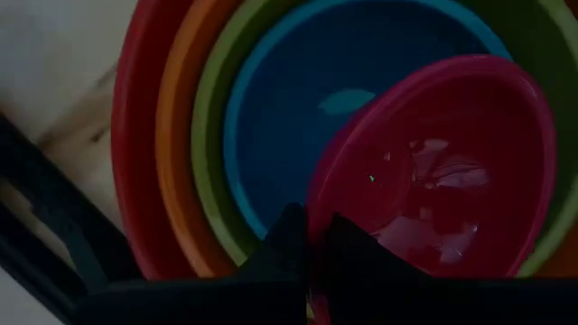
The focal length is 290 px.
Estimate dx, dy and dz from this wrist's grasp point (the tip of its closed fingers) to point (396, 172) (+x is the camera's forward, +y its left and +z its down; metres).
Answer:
(0.014, -0.034, -0.016)

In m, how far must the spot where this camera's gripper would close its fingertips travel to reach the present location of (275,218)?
0.050

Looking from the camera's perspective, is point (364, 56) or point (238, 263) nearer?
point (238, 263)

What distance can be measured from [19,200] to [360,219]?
0.264 meters

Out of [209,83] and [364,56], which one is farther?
[364,56]

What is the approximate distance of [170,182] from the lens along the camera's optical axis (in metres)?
0.126

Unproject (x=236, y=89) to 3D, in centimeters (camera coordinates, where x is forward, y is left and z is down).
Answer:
(13.7, 2.6, -3.6)

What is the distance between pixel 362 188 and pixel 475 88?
0.053 meters

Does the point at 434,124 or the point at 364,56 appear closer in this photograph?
the point at 434,124

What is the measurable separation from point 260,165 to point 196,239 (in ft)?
0.164

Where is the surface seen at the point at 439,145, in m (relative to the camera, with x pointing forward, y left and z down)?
(0.121, -0.062, -0.008)

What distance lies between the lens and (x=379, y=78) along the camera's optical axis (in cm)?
16.8

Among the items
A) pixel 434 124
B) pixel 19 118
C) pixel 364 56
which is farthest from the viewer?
pixel 19 118

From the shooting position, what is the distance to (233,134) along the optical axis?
141mm

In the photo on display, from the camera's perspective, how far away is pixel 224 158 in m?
0.143

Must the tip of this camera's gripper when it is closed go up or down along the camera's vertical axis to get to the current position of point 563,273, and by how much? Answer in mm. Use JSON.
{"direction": "down", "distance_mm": 31}

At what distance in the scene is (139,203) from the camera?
0.392 feet

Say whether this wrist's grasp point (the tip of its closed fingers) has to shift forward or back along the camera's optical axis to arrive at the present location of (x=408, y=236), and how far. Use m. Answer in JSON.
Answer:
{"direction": "forward", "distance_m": 0.023}

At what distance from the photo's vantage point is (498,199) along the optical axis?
125 mm

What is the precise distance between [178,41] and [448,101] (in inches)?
4.19

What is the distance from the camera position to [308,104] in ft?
0.556

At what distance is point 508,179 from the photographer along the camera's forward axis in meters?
0.121

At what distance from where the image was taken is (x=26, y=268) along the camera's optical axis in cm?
21.6

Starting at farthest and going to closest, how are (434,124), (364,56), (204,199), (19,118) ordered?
1. (19,118)
2. (364,56)
3. (204,199)
4. (434,124)

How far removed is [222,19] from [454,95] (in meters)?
0.096

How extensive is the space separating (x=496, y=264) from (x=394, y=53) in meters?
0.113

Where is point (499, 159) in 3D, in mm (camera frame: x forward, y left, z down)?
(121, -87, -3)
